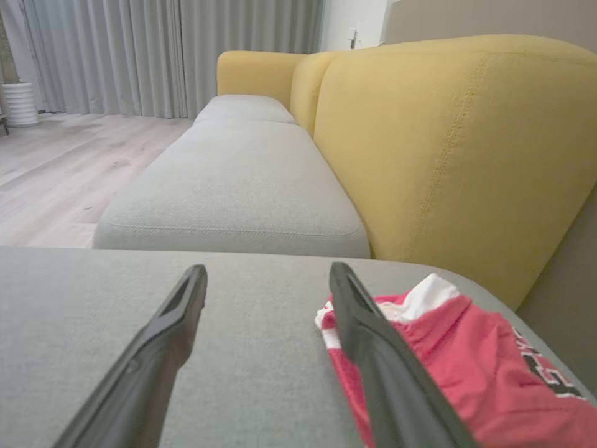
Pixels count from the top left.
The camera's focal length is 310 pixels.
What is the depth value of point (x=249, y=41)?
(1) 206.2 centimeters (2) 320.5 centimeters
2
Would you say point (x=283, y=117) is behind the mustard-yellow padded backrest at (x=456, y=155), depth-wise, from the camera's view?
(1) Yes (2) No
1
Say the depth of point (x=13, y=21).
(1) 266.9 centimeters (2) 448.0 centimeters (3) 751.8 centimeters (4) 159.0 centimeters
1
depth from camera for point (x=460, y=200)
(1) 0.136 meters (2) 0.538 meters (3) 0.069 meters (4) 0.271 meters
2
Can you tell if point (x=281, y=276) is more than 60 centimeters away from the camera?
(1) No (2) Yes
1
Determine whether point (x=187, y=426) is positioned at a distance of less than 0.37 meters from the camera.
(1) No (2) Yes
2
